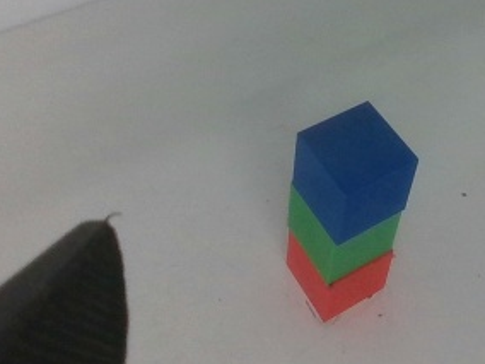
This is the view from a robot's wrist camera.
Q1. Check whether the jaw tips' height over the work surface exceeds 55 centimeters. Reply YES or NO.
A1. NO

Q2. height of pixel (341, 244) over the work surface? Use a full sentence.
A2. Relative to the work surface, the height of pixel (341, 244) is 9.2 centimeters.

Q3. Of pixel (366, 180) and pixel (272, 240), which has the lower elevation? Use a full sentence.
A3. The one that's lower is pixel (272, 240).

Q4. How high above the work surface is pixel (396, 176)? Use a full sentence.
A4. Measured up from the work surface, pixel (396, 176) is at 13.2 centimeters.

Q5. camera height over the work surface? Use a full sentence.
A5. The camera is 48.9 centimeters above the work surface.

